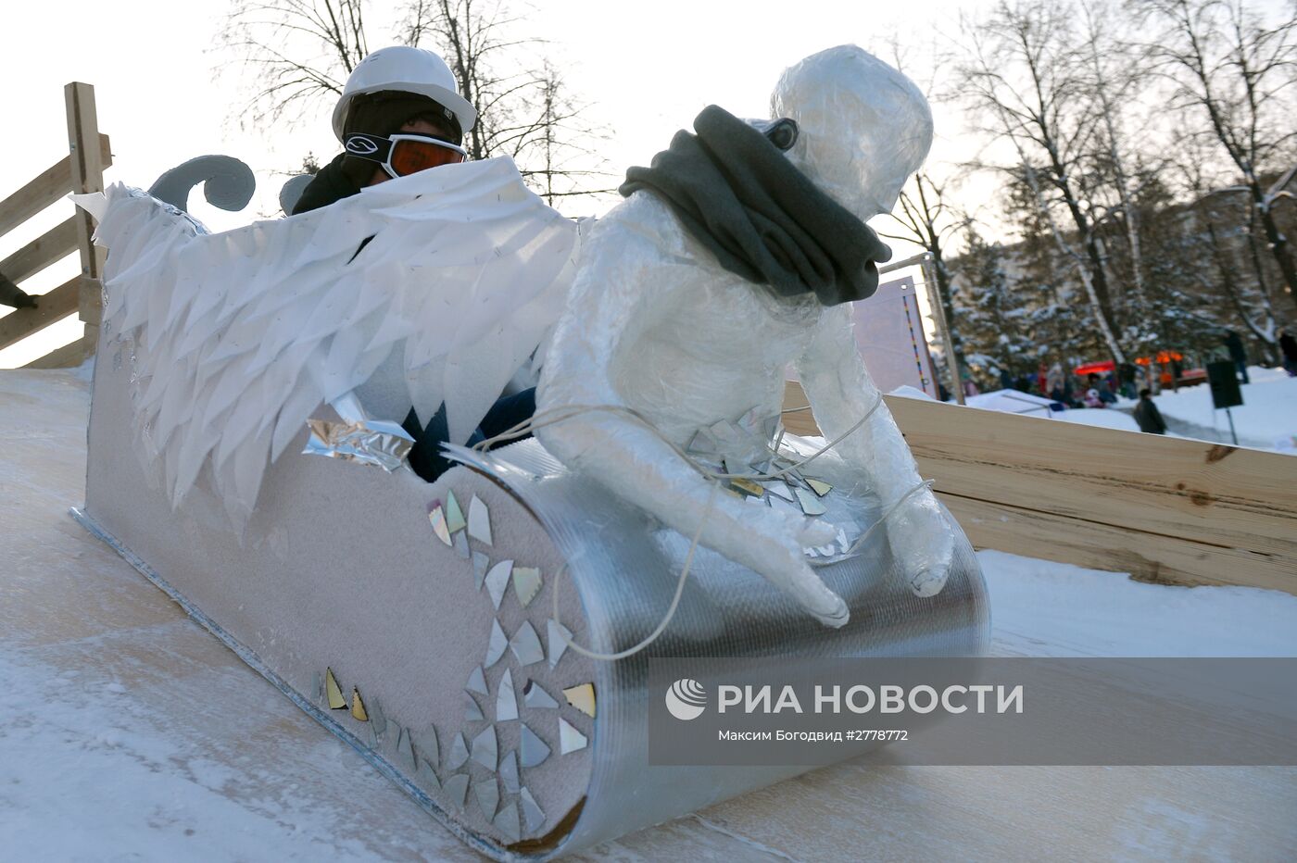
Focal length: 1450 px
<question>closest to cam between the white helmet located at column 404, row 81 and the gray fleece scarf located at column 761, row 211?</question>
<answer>the gray fleece scarf</answer>
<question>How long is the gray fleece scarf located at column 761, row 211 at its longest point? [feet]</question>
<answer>1.0 feet</answer>
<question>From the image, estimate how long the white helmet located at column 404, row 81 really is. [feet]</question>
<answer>0.8 feet</answer>
